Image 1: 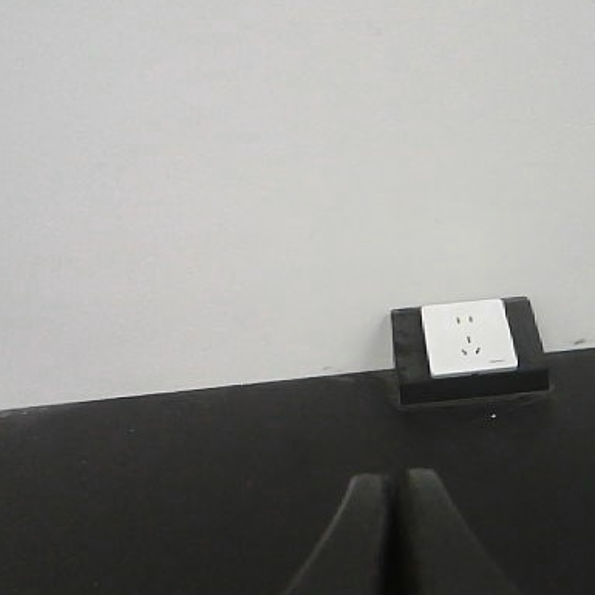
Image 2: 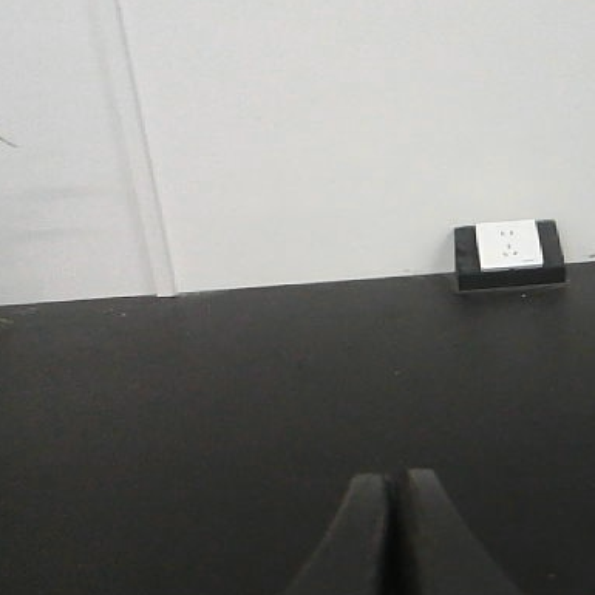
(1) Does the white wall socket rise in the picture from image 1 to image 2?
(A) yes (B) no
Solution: A
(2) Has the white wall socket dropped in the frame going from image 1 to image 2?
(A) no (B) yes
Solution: A
